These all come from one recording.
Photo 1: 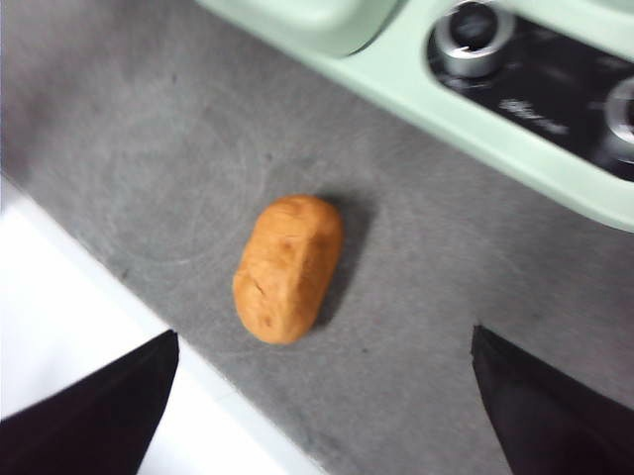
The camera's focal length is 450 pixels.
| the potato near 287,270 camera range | 25 cm |
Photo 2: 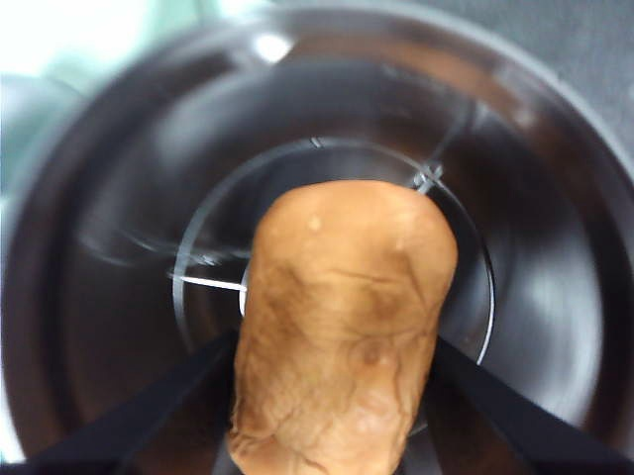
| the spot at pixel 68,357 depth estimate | 13 cm |
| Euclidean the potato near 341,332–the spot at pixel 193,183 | 11 cm |
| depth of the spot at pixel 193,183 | 17 cm |
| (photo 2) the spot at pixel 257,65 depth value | 15 cm |
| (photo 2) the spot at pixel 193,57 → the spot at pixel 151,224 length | 6 cm |
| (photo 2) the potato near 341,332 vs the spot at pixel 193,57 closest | The potato near 341,332 |
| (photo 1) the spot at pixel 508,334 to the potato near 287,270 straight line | 13 cm |
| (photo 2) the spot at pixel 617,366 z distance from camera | 13 cm |
